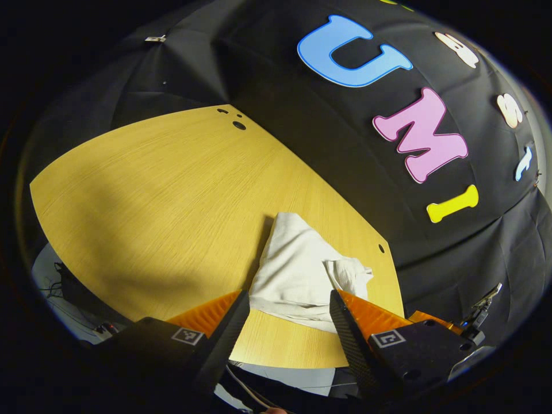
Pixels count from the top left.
- 3D dist point (171, 289) to point (162, 140): 34 centimeters
- estimated depth of point (221, 238): 29 centimeters
- point (265, 290) camera depth: 23 centimeters
- sensor-to-point (171, 289) distance: 19 centimeters
- distant one of point (392, 223), point (353, 320): Point (392, 223)
- range to point (162, 140): 33 centimeters
- camera-to-point (445, 224) distance: 53 centimeters
- 3D distance between point (445, 224) and point (265, 290): 79 centimeters
